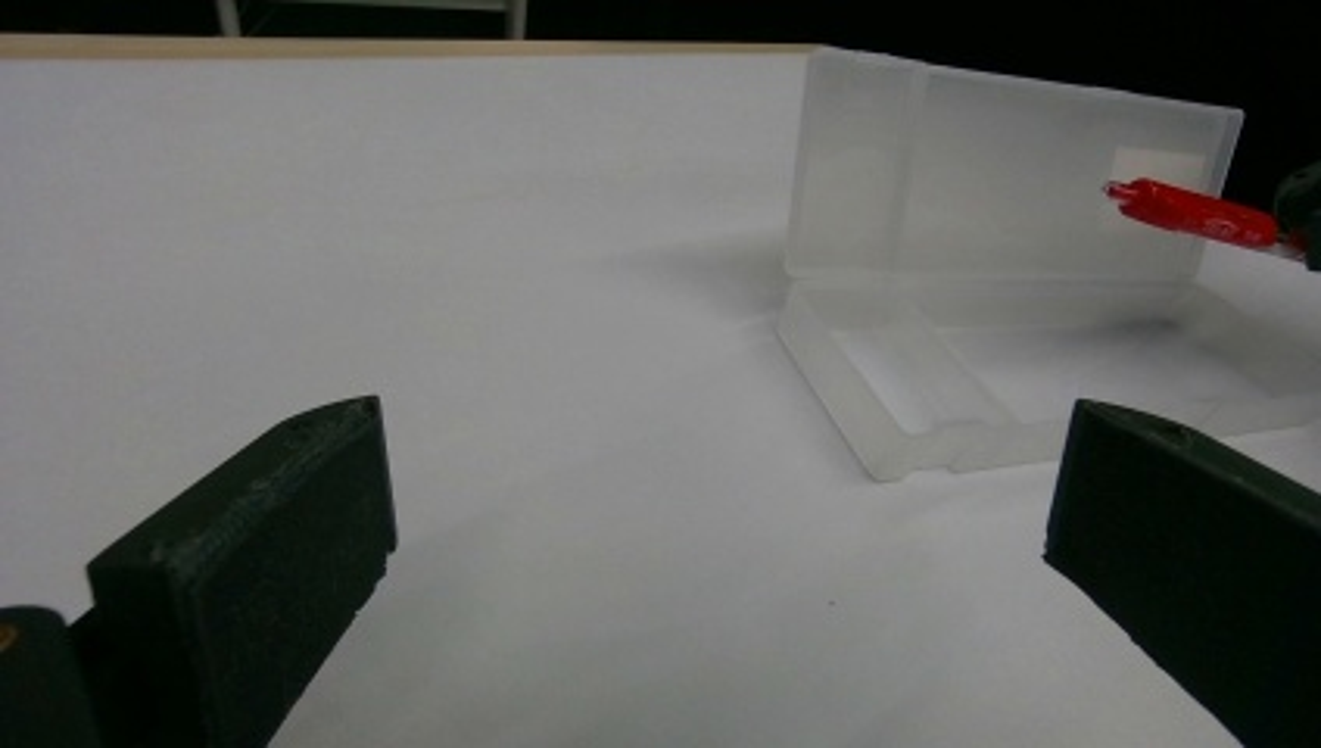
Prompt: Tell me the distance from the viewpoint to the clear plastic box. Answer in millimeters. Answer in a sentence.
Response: That's 267 millimeters.

